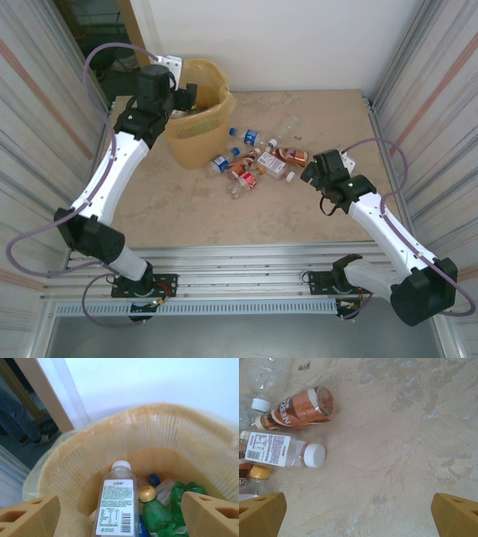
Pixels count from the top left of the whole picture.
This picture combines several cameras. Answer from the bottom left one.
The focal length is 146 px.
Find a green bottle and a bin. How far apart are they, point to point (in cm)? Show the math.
Green bottle: at (156, 513), depth ≈ 24.6 cm
Bin: at (112, 444), depth ≈ 26.7 cm
Gap across the image ≈ 14.0 cm
Depth gap = 26.7 - 24.6 = 2.1 cm
Straight-line distance = √(gap across the image² + depth gap²) = √(14.0² + 2.1²) = 14.2 cm
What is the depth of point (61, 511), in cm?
18.1
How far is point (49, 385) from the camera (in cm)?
38.8
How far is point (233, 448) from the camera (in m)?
0.181
